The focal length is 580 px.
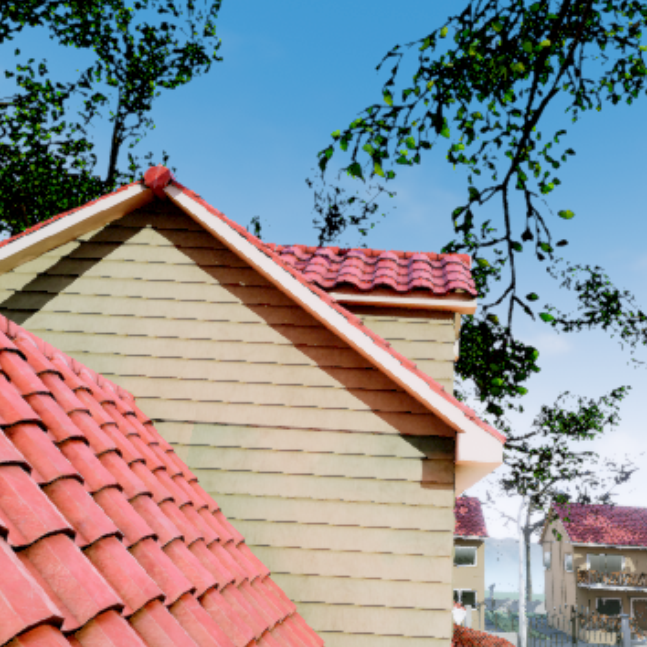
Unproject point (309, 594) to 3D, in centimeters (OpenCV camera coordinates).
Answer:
(-9, 279, 631)

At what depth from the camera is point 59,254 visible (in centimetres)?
805

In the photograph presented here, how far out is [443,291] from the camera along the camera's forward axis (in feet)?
24.9

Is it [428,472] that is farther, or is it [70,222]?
[70,222]

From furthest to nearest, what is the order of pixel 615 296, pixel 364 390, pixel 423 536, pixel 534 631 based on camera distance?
1. pixel 534 631
2. pixel 615 296
3. pixel 364 390
4. pixel 423 536

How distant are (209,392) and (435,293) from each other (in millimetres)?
3071

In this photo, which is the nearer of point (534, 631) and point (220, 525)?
point (220, 525)

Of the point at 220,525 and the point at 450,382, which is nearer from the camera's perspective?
the point at 220,525

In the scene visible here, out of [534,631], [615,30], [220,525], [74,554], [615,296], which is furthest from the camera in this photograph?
[534,631]

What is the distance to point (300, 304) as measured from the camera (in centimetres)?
739

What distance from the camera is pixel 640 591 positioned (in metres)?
44.1

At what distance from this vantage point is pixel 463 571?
4614 centimetres

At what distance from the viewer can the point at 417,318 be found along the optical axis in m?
7.70

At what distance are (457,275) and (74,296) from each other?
4989 millimetres

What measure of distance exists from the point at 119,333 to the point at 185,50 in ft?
69.8

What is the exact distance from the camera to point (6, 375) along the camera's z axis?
154 inches

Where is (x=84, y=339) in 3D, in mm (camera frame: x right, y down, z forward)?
(-2831, 163, 7601)

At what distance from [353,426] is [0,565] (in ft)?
15.7

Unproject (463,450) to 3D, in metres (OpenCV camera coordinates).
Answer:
(1.57, 1.38, 6.35)

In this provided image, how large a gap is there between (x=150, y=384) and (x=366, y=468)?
2.74 metres

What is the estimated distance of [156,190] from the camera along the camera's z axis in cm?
798

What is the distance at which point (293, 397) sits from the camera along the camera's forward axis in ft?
23.1

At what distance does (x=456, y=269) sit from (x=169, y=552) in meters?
5.45
